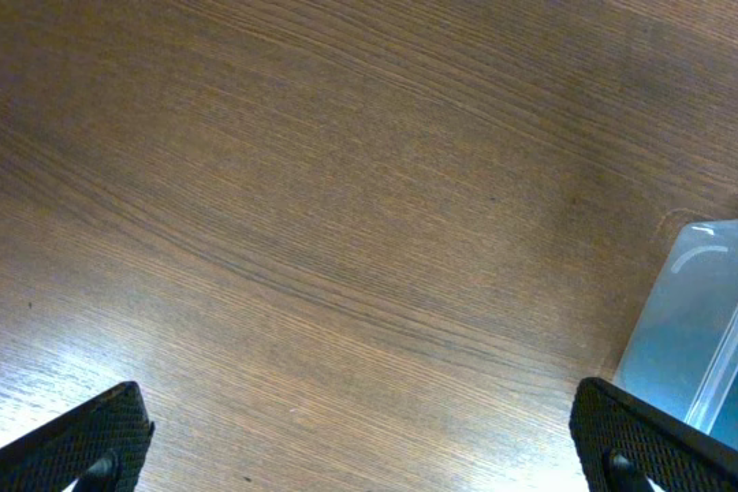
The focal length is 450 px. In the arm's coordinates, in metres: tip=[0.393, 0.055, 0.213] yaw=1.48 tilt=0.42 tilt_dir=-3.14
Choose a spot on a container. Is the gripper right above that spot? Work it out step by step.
Container: pixel (711, 360)
Spot straight below the gripper: (375, 281)
Offset right in the picture ≈ 0.162 m
Offset up in the picture ≈ -0.023 m
Picture right, in the arm's axes = (cos(yaw), sin(yaw)) = (cos(1.48), sin(1.48)) = (0.091, 0.996)
Picture up, in the arm's axes = (-sin(yaw), cos(yaw)) = (-0.996, 0.091)
Move = offset right · picture right + offset up · picture up = 0.162 · (0.091, 0.996) + (-0.023) · (-0.996, 0.091) = (0.038, 0.159) m
Goal = tip + move = (0.393, 0.055) + (0.038, 0.159) = (0.431, 0.214) m
Distance to move = √(0.038² + 0.159²) = 0.163 m
Lined up (within 0.02 m)? 0.163 ≥ 0.02, so no
